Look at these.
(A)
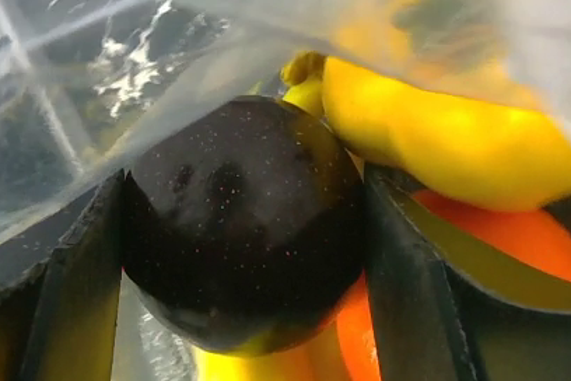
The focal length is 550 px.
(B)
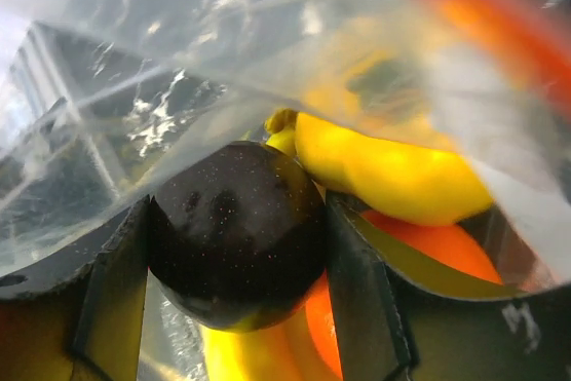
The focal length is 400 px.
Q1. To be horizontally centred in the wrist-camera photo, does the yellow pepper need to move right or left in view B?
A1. Left.

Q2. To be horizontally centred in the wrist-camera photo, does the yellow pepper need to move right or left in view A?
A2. Left.

